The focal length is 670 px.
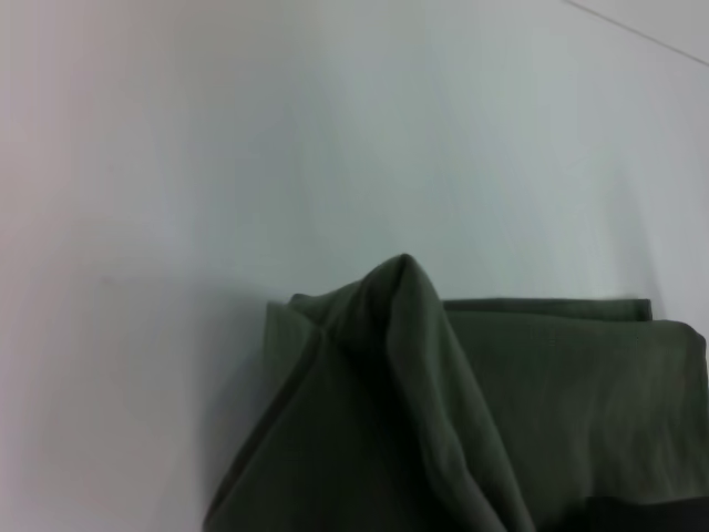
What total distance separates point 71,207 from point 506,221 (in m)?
0.27

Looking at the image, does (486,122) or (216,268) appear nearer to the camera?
(216,268)

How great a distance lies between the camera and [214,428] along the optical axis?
279 mm

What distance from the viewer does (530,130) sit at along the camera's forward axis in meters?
0.47

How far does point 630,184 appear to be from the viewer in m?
0.55

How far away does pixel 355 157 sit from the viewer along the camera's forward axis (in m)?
0.36

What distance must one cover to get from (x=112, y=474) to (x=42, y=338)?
0.06m

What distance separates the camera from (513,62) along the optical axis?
0.48m

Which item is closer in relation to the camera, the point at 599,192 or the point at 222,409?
the point at 222,409

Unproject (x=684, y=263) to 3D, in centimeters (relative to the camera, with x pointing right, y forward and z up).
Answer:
(28.6, 57.8, 0.6)

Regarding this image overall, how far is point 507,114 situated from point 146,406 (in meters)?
0.32

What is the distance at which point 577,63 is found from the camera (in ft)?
1.77

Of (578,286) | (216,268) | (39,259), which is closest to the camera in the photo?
(39,259)

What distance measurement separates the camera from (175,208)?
11.42 inches

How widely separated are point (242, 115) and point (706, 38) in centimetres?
63.1

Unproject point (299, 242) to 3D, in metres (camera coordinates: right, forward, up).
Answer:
(-0.023, 0.327, 0.014)

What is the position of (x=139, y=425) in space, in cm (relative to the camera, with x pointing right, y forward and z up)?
(-8.0, 26.0, -5.9)

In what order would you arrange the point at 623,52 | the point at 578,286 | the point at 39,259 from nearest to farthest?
the point at 39,259 → the point at 578,286 → the point at 623,52

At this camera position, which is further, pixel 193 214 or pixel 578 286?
pixel 578 286

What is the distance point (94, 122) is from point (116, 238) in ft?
0.16

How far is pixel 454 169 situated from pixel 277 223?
14.1 centimetres

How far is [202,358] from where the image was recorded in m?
0.28

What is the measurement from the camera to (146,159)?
0.29 metres
